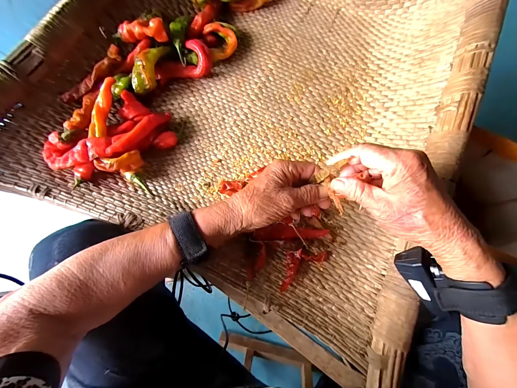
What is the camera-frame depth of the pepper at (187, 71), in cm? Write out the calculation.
Opposite edges: (155, 67), (212, 67)
Actual size across the view ≈ 9.8 cm
Size in pixels = 212 - 155 = 57 px
Focal length ≈ 230 px
Depth = focal length * actual size / size in pixels = 230 * 9.8 / 57 = 39.5 cm
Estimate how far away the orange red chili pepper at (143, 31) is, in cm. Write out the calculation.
Opposite edges: (117, 31), (166, 30)
Actual size across the view ≈ 7.6 cm
Size in pixels = sqrt((166 - 117)^2 + (31 - 30)^2) = 49 px
Depth = focal length * actual size / size in pixels = 230 * 7.6 / 49 = 35.7 cm
